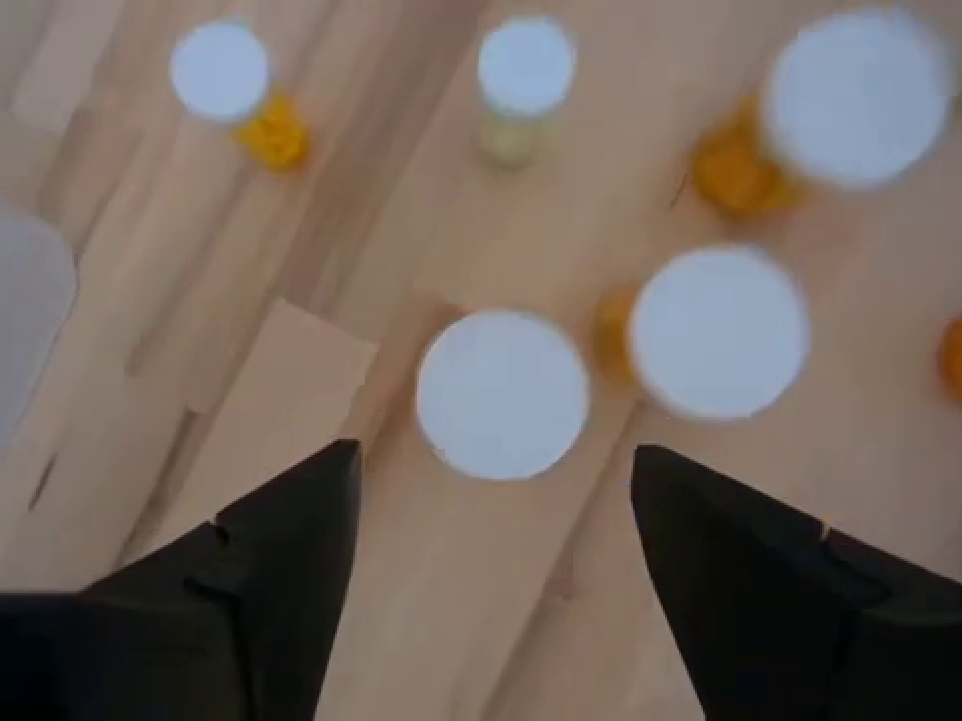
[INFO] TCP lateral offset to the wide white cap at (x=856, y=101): 0.094m to the right.
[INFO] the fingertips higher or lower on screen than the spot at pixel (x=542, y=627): Higher.
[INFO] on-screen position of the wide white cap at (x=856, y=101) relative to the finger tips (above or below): Above.
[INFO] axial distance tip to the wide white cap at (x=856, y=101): 0.082m.
